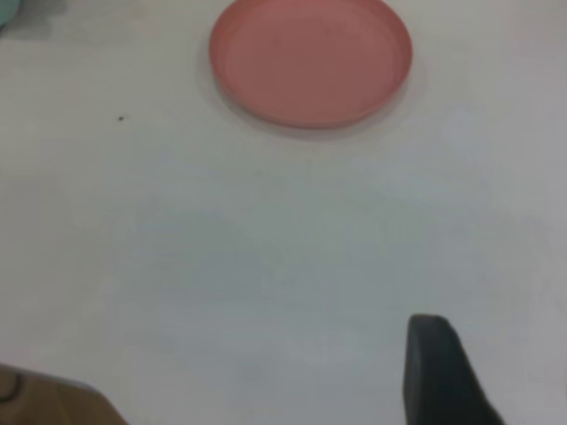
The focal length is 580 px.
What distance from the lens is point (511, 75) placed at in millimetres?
587

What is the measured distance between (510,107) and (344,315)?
273mm

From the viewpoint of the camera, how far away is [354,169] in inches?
20.69

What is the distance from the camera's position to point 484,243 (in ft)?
1.599

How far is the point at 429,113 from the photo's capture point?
0.561m

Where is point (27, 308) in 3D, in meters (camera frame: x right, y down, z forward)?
(-0.199, 0.075, 0.454)

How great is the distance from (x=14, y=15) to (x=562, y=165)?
1.882ft

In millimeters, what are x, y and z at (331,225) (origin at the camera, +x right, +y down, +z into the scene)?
(41, 11, 495)

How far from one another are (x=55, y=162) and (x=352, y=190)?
0.268m

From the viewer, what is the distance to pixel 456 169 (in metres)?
0.526

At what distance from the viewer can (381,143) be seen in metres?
0.541

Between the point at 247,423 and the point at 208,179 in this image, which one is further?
the point at 208,179

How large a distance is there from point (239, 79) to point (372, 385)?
31.8 centimetres

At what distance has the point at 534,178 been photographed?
0.522 m

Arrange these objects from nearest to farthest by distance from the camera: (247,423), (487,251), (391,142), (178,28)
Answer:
(247,423), (487,251), (391,142), (178,28)

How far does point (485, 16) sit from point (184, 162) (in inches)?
14.32

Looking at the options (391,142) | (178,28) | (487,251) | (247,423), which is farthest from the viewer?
(178,28)

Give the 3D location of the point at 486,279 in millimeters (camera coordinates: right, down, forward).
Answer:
(163, 54, 470)

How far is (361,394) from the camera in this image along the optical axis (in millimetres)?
421

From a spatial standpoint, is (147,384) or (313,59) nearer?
(147,384)

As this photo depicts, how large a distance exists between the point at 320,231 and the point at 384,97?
0.154 m

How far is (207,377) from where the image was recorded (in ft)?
1.401

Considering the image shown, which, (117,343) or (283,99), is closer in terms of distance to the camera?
(117,343)
